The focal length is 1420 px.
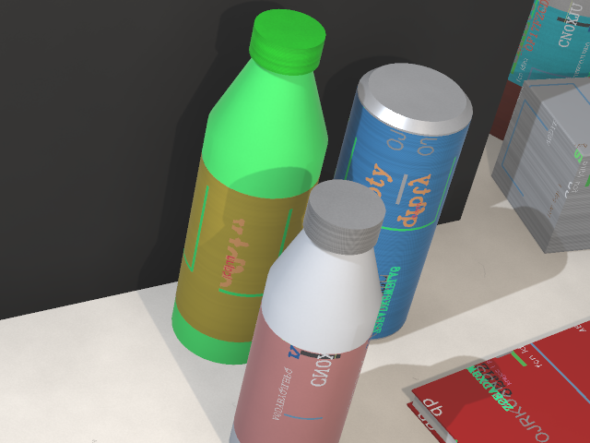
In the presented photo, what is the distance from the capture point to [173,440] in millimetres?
626

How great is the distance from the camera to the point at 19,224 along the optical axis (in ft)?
2.067

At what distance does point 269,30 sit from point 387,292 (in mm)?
156

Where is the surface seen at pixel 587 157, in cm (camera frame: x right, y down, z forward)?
(15.3, -3.3, 73.8)

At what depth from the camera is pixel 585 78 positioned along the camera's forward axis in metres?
0.796

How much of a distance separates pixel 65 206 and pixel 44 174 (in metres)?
0.024

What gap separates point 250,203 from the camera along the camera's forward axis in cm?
60.7

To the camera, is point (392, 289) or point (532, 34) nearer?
point (392, 289)

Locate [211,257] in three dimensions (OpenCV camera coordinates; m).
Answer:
(-0.037, 0.016, 0.633)

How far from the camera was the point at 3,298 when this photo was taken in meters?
0.655

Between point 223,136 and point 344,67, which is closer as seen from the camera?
point 223,136

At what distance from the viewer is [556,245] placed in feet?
2.552

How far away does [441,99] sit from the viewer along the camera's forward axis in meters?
0.631

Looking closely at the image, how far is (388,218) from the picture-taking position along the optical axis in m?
0.644

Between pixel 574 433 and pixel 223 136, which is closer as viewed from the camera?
pixel 223 136

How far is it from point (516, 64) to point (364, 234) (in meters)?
0.324

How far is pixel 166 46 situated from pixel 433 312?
0.696 feet
